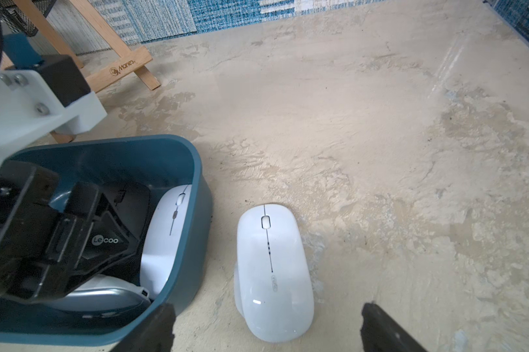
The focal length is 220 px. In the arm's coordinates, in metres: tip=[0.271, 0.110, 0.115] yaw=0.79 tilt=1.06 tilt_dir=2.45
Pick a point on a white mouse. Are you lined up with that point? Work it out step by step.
White mouse: at (274, 298)
Where the gripper would land if it went straight down: (285, 332)
Error right in the picture ≈ -0.007 m
Error up in the picture ≈ 0.020 m
Picture right, in the arm's axes = (cos(yaw), sin(yaw)) = (cos(0.79), sin(0.79)) = (0.704, 0.710)
Picture up, in the arm's axes = (-sin(yaw), cos(yaw)) = (-0.710, 0.704)
Move = error right × picture right + error up × picture up = -0.007 × (0.704, 0.710) + 0.020 × (-0.710, 0.704) = (-0.019, 0.009) m
Goal = tip + move = (0.271, 0.110) + (-0.019, 0.009) = (0.252, 0.119) m
Length of the move = √((-0.019)² + 0.009²) = 0.021 m
Lined up (within 0.02 m)? 0.021 ≥ 0.02, so no
